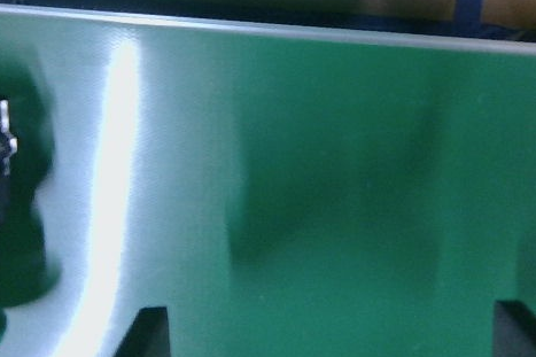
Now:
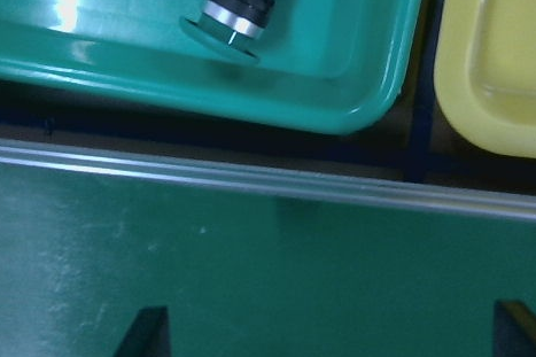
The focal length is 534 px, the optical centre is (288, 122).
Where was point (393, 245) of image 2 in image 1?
[435, 103]
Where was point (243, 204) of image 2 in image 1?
[236, 53]
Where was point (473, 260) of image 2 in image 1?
out of view
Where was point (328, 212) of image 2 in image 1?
[348, 61]
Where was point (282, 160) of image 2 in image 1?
hidden
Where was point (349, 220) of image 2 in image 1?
[375, 71]
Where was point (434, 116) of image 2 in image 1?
out of view
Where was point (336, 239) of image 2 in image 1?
[359, 97]
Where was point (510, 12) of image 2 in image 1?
out of view
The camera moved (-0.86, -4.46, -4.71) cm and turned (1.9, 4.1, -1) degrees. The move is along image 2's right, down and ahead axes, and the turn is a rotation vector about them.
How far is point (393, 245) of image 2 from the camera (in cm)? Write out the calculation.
Same point in image 1: (435, 103)
Lens distortion: small
With the camera's turn undone = (435, 103) rotated by (-1.9, -4.1, 1) degrees = (395, 123)
Disparity in y = 123 - 245 = -122 px
Pixels from centre = 123 - 122 = 1 px
Depth = (focal length * move down - pixels from centre * move ahead) / disparity = (534 * (-4.46) - 1 * (-4.71)) / (-122) = (-2381.64 - (-4.71)) / (-122) = -2376.93 / (-122) = 19.5 cm
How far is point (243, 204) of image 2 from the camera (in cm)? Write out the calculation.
Same point in image 1: (236, 53)
Lens distortion: small
With the camera's turn undone = (236, 53) rotated by (-1.9, -4.1, 1) degrees = (198, 69)
Disparity in y = 69 - 204 = -135 px
Pixels from centre = 69 - 122 = -53 px
Depth = (focal length * move down - pixels from centre * move ahead) / disparity = (534 * (-4.46) - (-53) * (-4.71)) / (-135) = (-2381.64 - 249.63) / (-135) = -2631.27 / (-135) = 19.5 cm
